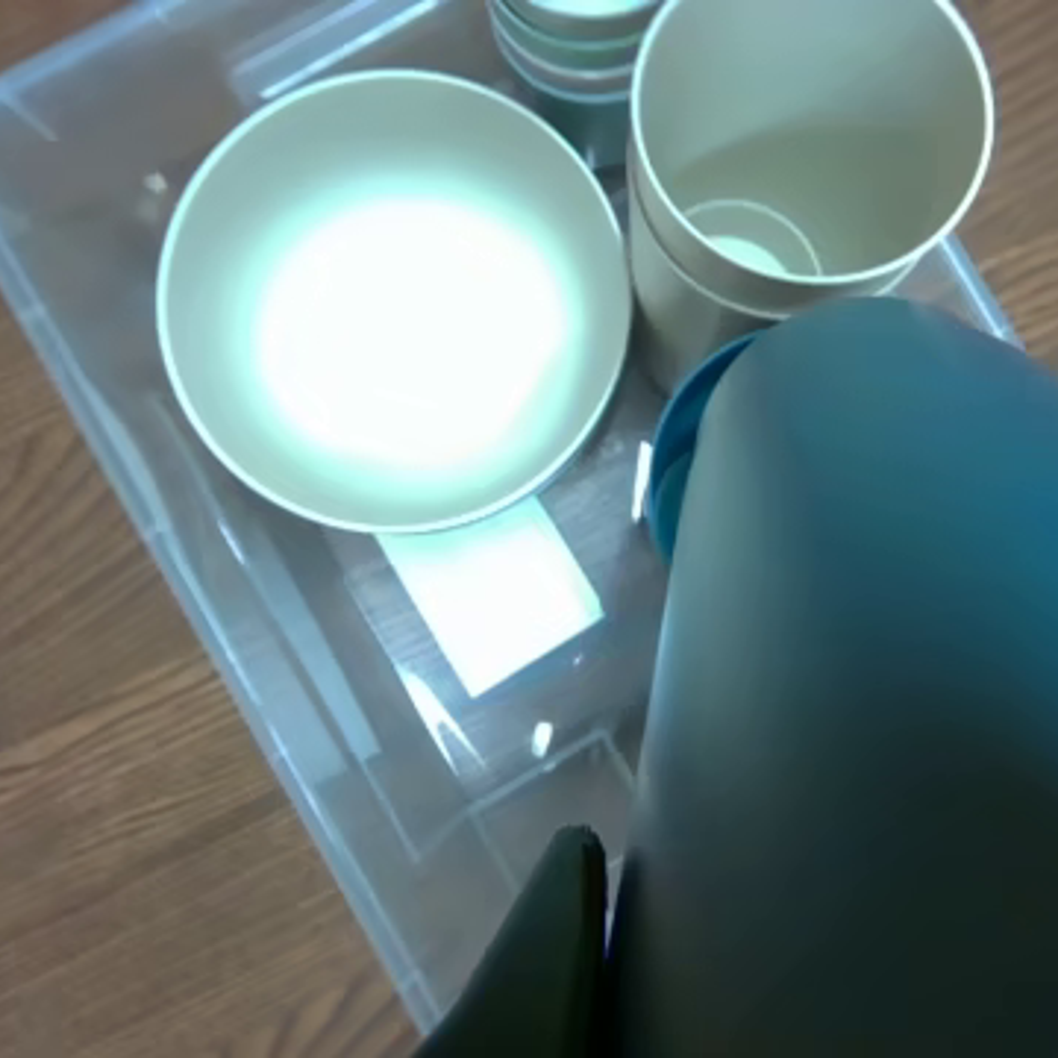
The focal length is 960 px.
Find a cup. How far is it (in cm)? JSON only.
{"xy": [806, 177], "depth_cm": 33.9}
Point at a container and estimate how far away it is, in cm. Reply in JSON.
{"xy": [439, 706], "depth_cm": 42.8}
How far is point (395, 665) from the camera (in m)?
0.429
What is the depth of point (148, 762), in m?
0.424
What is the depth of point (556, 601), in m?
0.431
